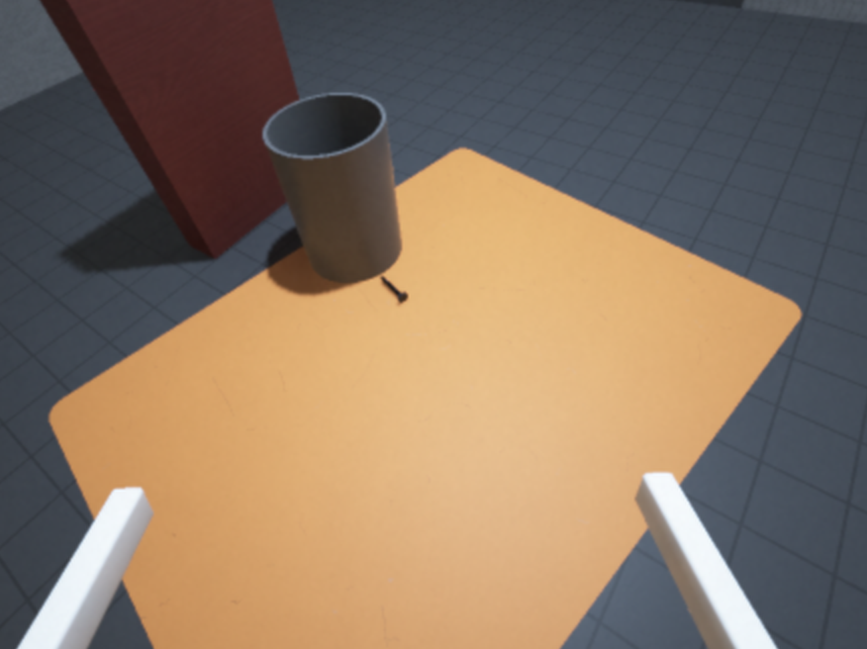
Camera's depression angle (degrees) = 52
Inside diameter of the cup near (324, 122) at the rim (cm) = 6
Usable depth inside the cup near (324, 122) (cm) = 9
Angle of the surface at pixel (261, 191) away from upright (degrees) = 0
